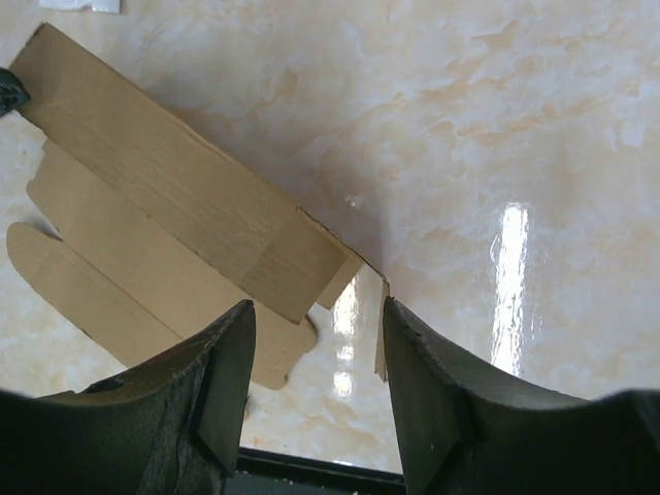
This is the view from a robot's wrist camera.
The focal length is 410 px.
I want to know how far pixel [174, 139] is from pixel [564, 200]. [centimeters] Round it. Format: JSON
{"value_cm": 23}

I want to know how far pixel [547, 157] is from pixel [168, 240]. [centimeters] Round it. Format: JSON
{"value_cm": 27}

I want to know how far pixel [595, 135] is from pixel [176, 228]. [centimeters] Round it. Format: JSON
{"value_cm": 25}

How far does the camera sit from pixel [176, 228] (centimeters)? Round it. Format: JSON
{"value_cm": 20}

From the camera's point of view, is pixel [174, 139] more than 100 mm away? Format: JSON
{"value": true}

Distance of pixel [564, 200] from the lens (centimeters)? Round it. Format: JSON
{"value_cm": 25}

